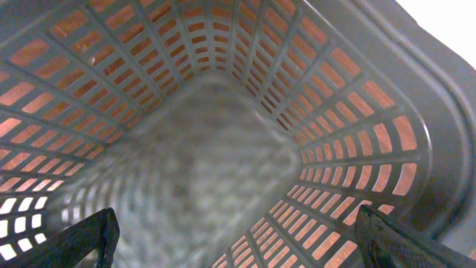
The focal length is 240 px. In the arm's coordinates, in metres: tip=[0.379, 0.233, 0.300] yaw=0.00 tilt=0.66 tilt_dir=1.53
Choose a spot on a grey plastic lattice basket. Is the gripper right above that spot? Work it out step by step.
Grey plastic lattice basket: at (245, 83)
Going straight down, the gripper lands at: (232, 193)
Error right in the image ≈ 0.018 m
Error up in the image ≈ 0.170 m
Image right, in the arm's axes = (cos(yaw), sin(yaw)) = (cos(0.00), sin(0.00)) = (1.000, 0.000)
Image up, in the arm's axes = (-sin(yaw), cos(yaw)) = (0.000, 1.000)
Move = error right × image right + error up × image up = 0.018 × (1.000, 0.000) + 0.170 × (0.000, 1.000) = (0.018, 0.170) m
Target = tip + move = (0.379, 0.233) + (0.018, 0.170) = (0.397, 0.403) m
Distance to move = √(0.018² + 0.170²) = 0.171 m
Lined up (within 0.02 m)? 0.171 ≥ 0.02, so no
